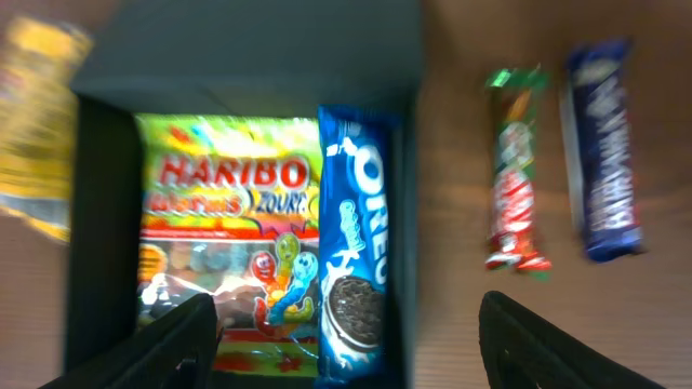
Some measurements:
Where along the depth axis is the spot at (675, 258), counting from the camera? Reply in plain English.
From where the picture was taken, the spot at (675, 258) is about 24.0 cm away.

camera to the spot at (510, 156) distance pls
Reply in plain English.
The spot at (510, 156) is at a depth of 22.7 cm.

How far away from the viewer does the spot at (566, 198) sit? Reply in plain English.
The distance from the camera to the spot at (566, 198) comes out to 24.8 cm.

